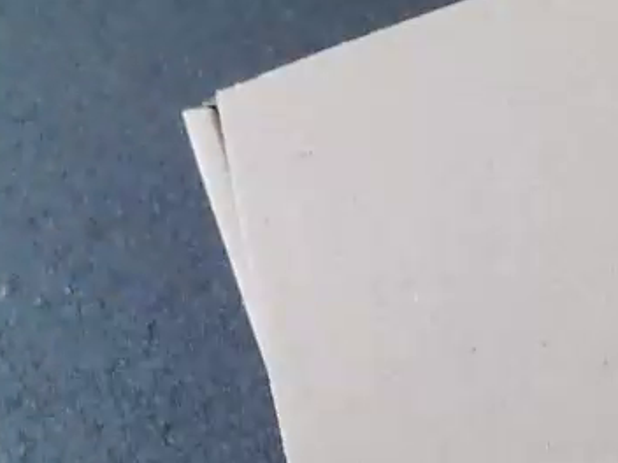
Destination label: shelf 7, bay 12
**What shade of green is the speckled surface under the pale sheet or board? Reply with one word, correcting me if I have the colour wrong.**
Blue

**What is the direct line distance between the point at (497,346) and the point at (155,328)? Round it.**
14 cm.

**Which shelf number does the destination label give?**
Shelf 7

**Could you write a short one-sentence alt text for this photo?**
A pale, flat, card-like object with a narrow strip showing along its left edge lies on a speckled blue surface.

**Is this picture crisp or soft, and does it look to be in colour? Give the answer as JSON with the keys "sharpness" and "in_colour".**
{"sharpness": "soft", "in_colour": true}

